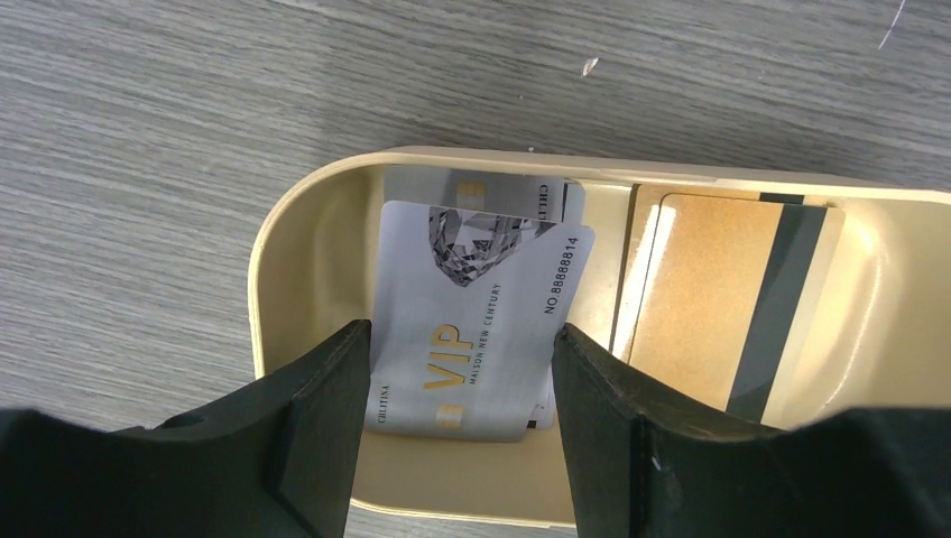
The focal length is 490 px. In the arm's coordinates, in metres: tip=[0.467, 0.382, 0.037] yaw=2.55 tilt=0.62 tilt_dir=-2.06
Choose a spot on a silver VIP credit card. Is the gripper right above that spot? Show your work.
Silver VIP credit card: at (482, 325)
Where the gripper would land: (459, 333)
Error right in the picture ≈ 0.008 m
Error up in the picture ≈ 0.006 m
Picture right, in the arm's axes = (cos(yaw), sin(yaw)) = (cos(2.55), sin(2.55)) = (-0.830, 0.558)
Picture up, in the arm's axes = (-sin(yaw), cos(yaw)) = (-0.558, -0.830)
Move = error right * picture right + error up * picture up = 0.008 * (-0.830, 0.558) + 0.006 * (-0.558, -0.830) = (-0.010, -0.001) m
New position = tip + move = (0.467, 0.382) + (-0.010, -0.001) = (0.457, 0.381) m
Distance to move = sqrt((-0.010)^2 + (-0.001)^2) = 0.010 m
Lined up (within 0.02 m)? 0.010 < 0.02, so yes
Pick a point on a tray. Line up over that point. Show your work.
Tray: at (293, 234)
Where the gripper would land: (459, 333)
Error right in the picture ≈ -0.044 m
Error up in the picture ≈ 0.033 m
Picture right, in the arm's axes = (cos(yaw), sin(yaw)) = (cos(2.55), sin(2.55)) = (-0.830, 0.558)
Picture up, in the arm's axes = (-sin(yaw), cos(yaw)) = (-0.558, -0.830)
Move = error right * picture right + error up * picture up = -0.044 * (-0.830, 0.558) + 0.033 * (-0.558, -0.830) = (0.018, -0.052) m
New position = tip + move = (0.467, 0.382) + (0.018, -0.052) = (0.485, 0.330) m
Distance to move = sqrt(0.018^2 + (-0.052)^2) = 0.055 m
Lined up before the move (within 0.02 m)? 0.055 >= 0.02, so no
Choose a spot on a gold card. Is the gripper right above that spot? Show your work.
Gold card: at (705, 303)
Where the gripper would land: (459, 333)
Error right in the picture ≈ 0.077 m
Error up in the picture ≈ 0.009 m
Picture right, in the arm's axes = (cos(yaw), sin(yaw)) = (cos(2.55), sin(2.55)) = (-0.830, 0.558)
Picture up, in the arm's axes = (-sin(yaw), cos(yaw)) = (-0.558, -0.830)
Move = error right * picture right + error up * picture up = 0.077 * (-0.830, 0.558) + 0.009 * (-0.558, -0.830) = (-0.069, 0.035) m
New position = tip + move = (0.467, 0.382) + (-0.069, 0.035) = (0.398, 0.417) m
Distance to move = sqrt((-0.069)^2 + 0.035^2) = 0.077 m
Lined up (within 0.02 m)? 0.077 >= 0.02, so no
